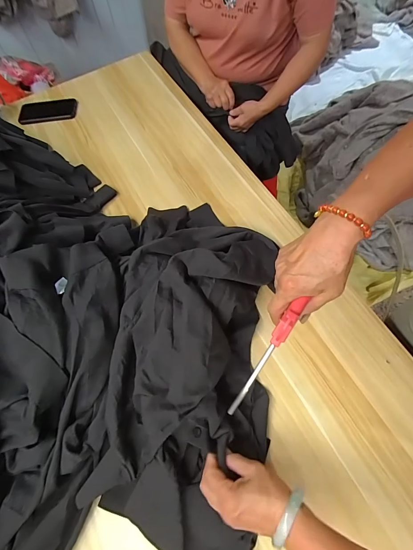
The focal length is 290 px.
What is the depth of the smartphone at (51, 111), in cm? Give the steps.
Edge pixels: (18, 115), (77, 108)
Physical size across the line of sight ≈ 16.5 cm
Apparent size = √((77 − 18)² + (115 − 108)²) = 59 px
Depth = focal length × physical size / apparent size = 290 × 16.5 / 59 = 81.1 cm
